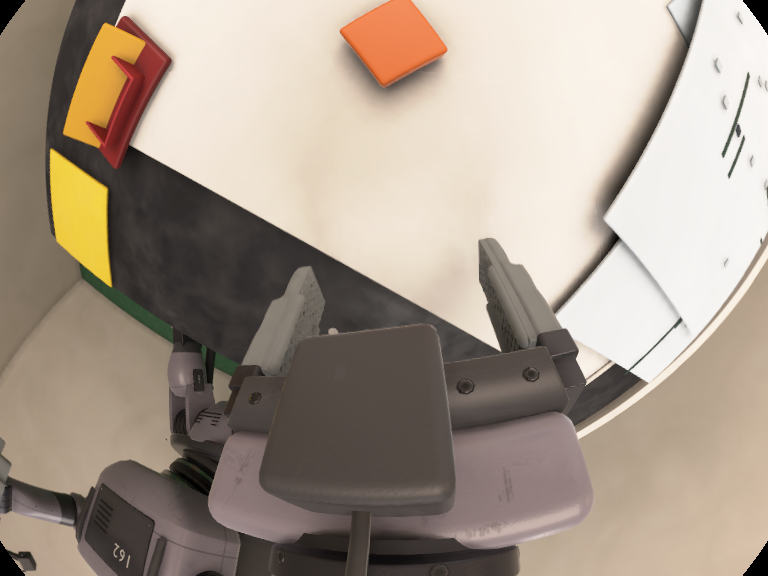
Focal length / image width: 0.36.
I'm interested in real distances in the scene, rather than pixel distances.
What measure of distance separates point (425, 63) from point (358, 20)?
0.039m

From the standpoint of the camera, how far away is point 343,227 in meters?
0.171

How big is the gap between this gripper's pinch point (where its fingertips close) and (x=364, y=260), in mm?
35

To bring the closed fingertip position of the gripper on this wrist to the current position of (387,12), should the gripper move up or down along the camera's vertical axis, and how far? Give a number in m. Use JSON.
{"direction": "up", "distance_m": 0.118}

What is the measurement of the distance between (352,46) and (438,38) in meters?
0.040

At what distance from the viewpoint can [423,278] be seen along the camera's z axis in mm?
192

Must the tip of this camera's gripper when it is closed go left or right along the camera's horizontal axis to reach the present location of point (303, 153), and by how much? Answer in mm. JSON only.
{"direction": "left", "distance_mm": 54}

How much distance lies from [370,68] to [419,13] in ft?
0.125

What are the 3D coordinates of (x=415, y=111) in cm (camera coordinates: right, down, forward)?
(1.7, -9.5, 12.8)

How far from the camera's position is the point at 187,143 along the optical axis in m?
0.133

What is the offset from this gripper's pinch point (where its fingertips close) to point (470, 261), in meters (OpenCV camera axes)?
(0.052, -0.009, 0.025)

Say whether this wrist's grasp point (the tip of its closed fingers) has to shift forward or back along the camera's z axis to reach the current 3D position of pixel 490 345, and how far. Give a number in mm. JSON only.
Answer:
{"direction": "forward", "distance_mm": 75}

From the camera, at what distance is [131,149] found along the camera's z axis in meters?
0.141

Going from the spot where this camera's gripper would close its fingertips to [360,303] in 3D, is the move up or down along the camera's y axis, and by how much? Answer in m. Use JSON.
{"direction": "down", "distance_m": 0.022}

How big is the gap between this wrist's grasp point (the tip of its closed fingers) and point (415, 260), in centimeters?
3.1

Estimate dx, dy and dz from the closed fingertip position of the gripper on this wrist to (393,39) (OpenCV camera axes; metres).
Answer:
(-0.003, -0.106, -0.066)

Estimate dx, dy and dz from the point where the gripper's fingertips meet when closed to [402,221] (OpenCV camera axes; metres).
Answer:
(0.004, -0.032, 0.010)

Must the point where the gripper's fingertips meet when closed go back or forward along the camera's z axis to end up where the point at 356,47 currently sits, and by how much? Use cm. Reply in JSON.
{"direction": "back", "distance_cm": 6.4}

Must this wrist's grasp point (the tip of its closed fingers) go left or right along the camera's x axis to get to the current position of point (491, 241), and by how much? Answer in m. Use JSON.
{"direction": "right", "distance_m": 0.049}

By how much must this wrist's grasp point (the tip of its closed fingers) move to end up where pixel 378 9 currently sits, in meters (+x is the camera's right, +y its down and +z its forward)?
(-0.010, -0.120, -0.076)
